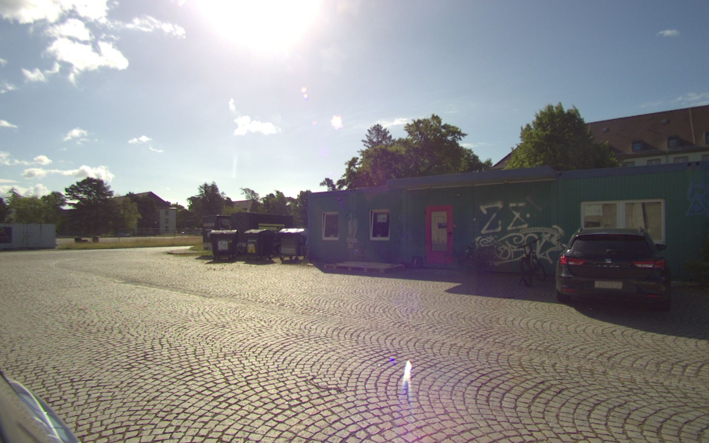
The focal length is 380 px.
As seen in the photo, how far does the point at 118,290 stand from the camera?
10477 millimetres

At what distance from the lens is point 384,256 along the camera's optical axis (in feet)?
47.8

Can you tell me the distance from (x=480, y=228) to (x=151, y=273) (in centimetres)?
1246

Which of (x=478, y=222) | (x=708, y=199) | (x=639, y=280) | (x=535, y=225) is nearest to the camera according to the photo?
(x=639, y=280)

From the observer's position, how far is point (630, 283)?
618 cm

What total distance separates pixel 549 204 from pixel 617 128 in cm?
6535

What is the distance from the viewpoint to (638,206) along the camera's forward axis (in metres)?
10.4

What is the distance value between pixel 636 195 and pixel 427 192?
5924mm

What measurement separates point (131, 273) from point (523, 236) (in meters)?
14.7

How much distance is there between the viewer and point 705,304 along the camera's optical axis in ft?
23.9

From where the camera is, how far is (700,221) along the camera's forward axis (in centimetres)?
953

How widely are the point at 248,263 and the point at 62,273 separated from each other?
752 cm

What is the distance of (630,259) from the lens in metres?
6.25

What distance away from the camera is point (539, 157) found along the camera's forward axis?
115ft

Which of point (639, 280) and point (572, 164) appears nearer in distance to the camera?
point (639, 280)

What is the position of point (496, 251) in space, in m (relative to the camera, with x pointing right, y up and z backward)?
(4.48, -0.94, -12.19)

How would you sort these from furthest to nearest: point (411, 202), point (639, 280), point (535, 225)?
1. point (411, 202)
2. point (535, 225)
3. point (639, 280)

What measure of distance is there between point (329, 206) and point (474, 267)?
258 inches

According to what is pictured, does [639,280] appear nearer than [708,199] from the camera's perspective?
Yes

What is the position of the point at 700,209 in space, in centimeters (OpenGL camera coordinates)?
(845, 28, -953)

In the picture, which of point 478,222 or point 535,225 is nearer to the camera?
point 535,225

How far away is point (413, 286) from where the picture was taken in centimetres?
1000

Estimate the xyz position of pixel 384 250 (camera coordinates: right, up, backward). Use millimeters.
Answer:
(1127, -1084, -14572)
